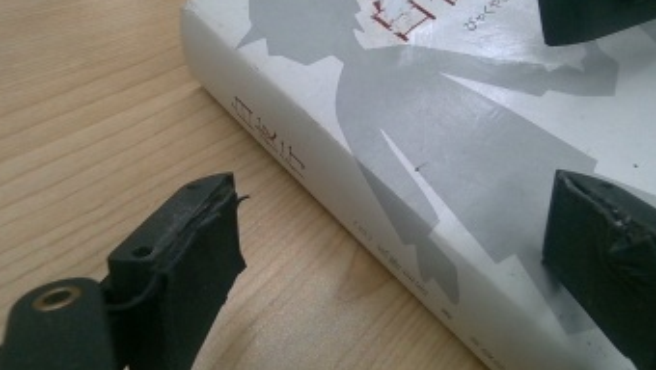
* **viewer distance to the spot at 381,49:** 14.0 centimetres
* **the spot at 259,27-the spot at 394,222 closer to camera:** the spot at 394,222
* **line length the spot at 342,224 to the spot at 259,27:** 7.4 centimetres
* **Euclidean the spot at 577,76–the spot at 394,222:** 7.8 centimetres
